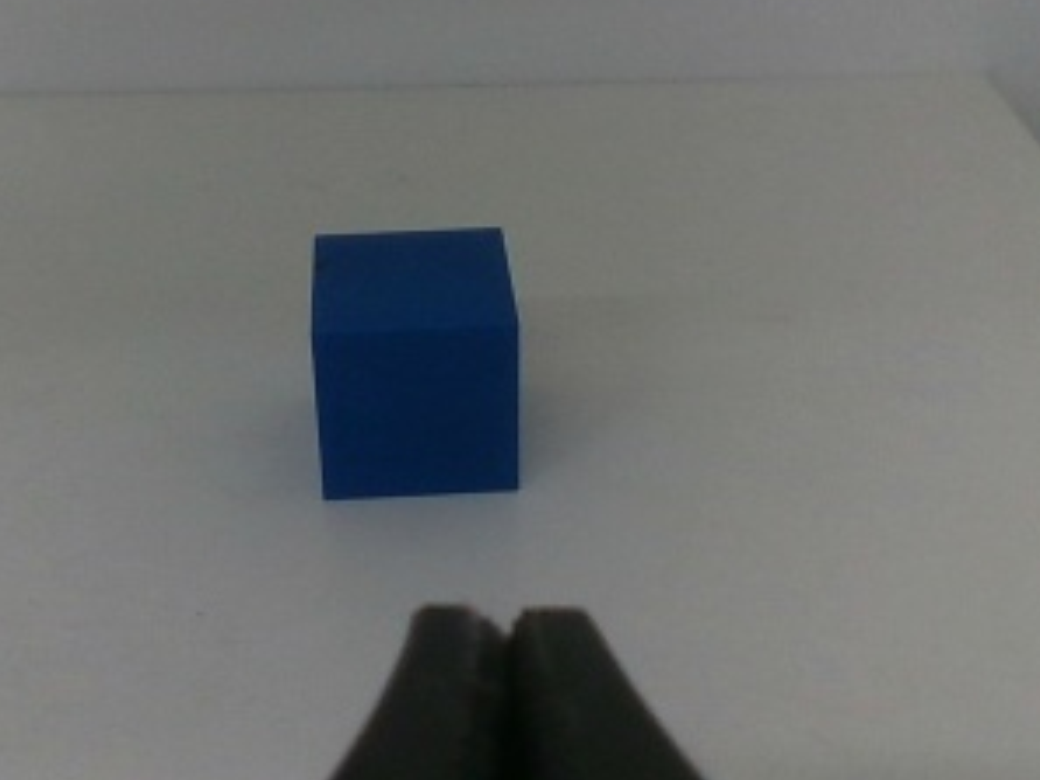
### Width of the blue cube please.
Looks like 0.048 m.

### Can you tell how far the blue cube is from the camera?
It's about 0.378 m away.

